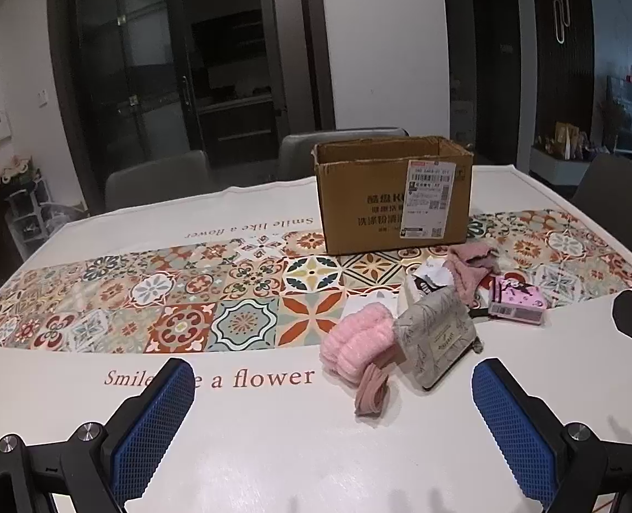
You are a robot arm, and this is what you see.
Input: Give the pixel coordinates of the pink tissue pack. It may not be in the frame, in which case answer "unknown".
Output: (517, 299)
Input: What's the spatial distance between pixel (207, 399) and pixel (589, 209)?
Output: about 83.5 centimeters
Input: Give the pixel coordinates of the patterned tile runner. It may not be in the frame, in which case answer "unknown".
Output: (173, 298)
Input: Do you have the grey pouch in sight? Reply YES or NO.
Output: YES
Input: Is pixel (465, 82) more than 200 centimeters from where the picture was taken? Reply YES or NO.
Output: YES
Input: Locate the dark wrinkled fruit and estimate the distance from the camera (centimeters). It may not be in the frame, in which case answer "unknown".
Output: unknown
